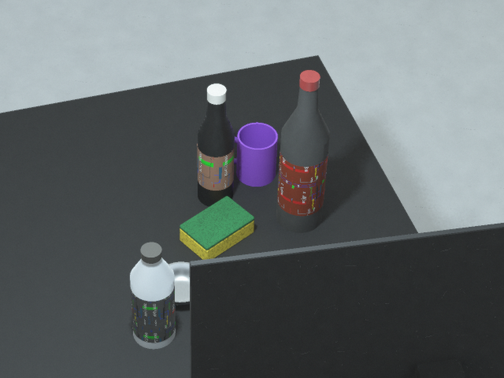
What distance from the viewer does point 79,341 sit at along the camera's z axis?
6.394 ft

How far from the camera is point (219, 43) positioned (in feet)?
11.78

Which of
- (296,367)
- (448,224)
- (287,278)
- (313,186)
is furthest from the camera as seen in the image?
(448,224)

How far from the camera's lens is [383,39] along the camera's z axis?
11.890 feet

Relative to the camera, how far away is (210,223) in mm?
2083

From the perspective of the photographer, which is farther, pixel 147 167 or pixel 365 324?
pixel 147 167

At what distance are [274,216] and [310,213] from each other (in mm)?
78

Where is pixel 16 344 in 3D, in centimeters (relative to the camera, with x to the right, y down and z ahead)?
(-35.4, 23.3, 194.1)

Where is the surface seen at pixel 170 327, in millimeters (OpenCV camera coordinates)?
(-121, 206, 1927)

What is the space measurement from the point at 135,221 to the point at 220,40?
1.55 m

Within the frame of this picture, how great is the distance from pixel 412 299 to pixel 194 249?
647mm

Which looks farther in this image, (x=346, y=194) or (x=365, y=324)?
(x=346, y=194)

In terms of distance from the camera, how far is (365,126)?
11.031 feet

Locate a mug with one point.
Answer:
[256, 154]

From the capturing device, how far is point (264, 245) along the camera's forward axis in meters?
2.10

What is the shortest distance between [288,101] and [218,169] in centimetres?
31.4

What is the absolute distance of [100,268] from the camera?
6.738ft

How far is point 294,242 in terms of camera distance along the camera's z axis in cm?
210.6
